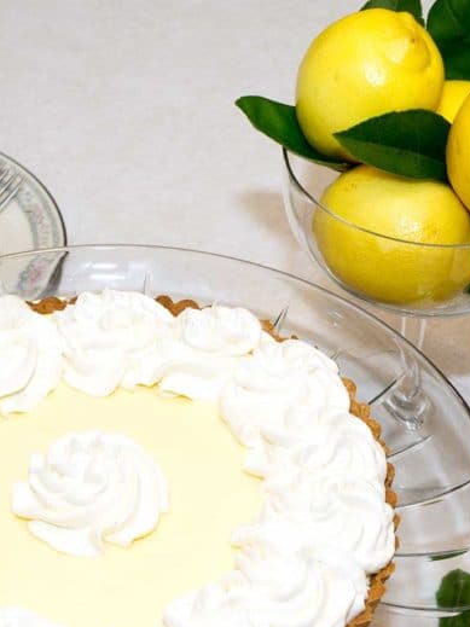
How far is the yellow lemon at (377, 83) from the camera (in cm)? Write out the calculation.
Edge pixels: (297, 118), (435, 44)
Actual size ≈ 6.6 cm
Size in the image = sqrt((435 - 297)^2 + (118 - 44)^2) = 157 px
Focal length ≈ 1580 px
Depth = focal length * actual size / size in the image = 1580 * 6.6 / 157 = 66.4 cm
